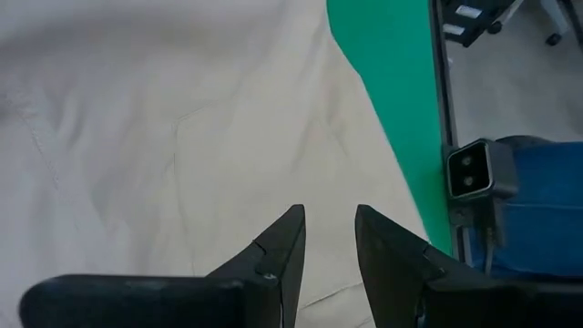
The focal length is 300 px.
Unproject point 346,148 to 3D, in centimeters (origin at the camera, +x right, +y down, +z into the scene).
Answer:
(4.7, -1.6, 26.5)

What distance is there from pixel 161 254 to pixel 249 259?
170 mm

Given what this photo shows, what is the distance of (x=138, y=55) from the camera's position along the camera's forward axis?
0.805 feet

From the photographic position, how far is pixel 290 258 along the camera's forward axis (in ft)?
0.23

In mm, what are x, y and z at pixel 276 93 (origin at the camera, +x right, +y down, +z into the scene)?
(-16, -67, 269)

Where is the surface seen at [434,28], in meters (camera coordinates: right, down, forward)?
(0.174, -0.171, 0.361)

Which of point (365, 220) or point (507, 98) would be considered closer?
point (365, 220)

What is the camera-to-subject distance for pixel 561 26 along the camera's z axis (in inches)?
69.53

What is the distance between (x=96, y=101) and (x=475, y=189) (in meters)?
0.31

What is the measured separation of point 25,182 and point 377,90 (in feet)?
1.00

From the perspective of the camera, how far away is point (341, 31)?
0.32 metres

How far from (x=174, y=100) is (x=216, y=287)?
0.24m

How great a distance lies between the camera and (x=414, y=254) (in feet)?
0.22

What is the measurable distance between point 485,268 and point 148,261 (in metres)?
0.26

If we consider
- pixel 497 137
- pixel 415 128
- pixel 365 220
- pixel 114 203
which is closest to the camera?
pixel 365 220

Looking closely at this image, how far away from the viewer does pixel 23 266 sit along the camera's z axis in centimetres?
18.8

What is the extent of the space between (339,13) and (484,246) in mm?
279

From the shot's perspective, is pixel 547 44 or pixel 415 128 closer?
pixel 415 128

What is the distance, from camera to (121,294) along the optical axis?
0.04m

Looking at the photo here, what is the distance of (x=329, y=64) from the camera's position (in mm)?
297

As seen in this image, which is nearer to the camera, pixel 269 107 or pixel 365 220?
pixel 365 220

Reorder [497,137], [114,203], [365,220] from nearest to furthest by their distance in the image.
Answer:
1. [365,220]
2. [114,203]
3. [497,137]

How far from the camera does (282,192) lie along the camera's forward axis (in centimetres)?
23.9
